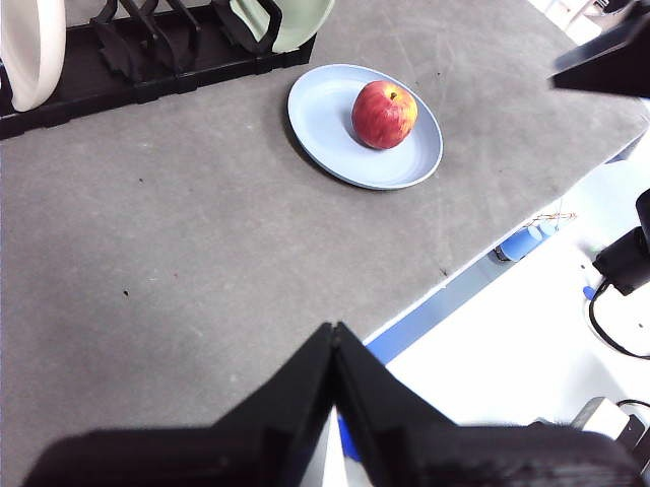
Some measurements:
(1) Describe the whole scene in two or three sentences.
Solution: A red and yellow apple sits on a light blue plate on a grey-brown tabletop. Behind it, a black rack holds a white dish and a pale green one. Beyond the table's edge is a white area with some black equipment and cables, and dark gripper parts show at the bottom of the view.
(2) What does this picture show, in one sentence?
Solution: It shows a robot gripper's view of a table with an apple on a light blue plate and a black dish rack nearby.
(3) Distance, the blue plate located at 320,113 to the spot at pixel 543,399?
Solution: Looks like 39.8 centimetres.
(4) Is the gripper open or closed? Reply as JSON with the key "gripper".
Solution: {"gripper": "closed"}
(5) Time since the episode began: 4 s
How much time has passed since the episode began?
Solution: 4 seconds
